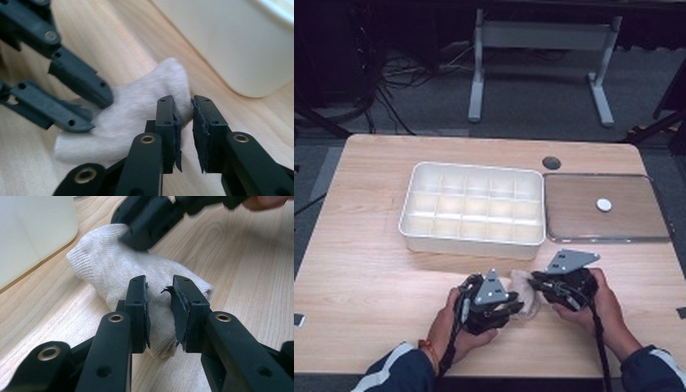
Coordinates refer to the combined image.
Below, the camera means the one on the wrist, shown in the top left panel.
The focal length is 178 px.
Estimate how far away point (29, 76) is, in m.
0.149
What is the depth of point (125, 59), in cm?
16.3
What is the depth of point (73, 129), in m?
0.095
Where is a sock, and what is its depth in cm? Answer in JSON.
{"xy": [130, 110], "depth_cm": 9.4}
